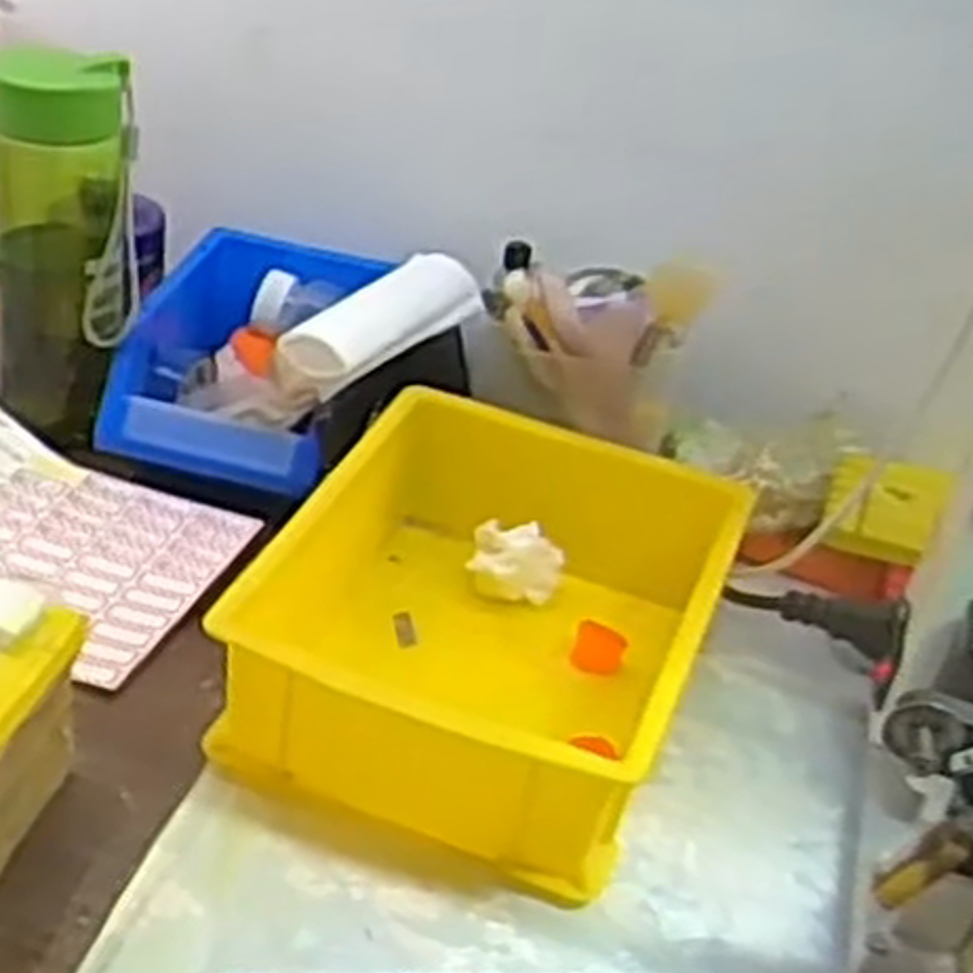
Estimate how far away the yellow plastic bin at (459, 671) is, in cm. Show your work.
Opposite edges: (223, 591), (658, 758)
Actual span ≈ 20.2 cm
Span in the image = √((658 - 223)² + (758 - 591)²) = 466 px
Focal length ≈ 1550 px
Depth = focal length × actual span / span in the image = 1550 × 20.2 / 466 = 67.2 cm
